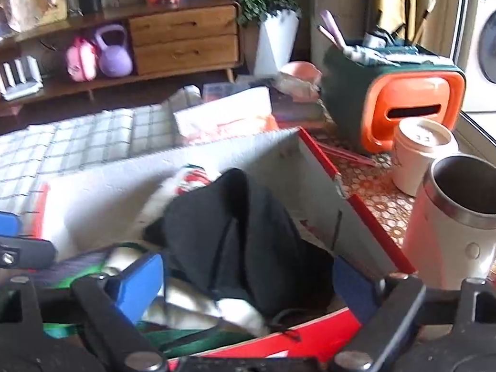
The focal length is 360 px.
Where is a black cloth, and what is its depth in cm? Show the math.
Location: (232, 239)
Edge pixels: (185, 193), (295, 308)
Apparent size = sqrt((295 - 185)^2 + (308 - 193)^2) = 159 px
Actual size ≈ 11.0 cm
Distance from the camera = focal length * actual size / apparent size = 360 * 11.0 / 159 = 24.9 cm
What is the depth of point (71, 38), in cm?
161.7
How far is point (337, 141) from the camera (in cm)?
52.0
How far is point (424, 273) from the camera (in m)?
0.247
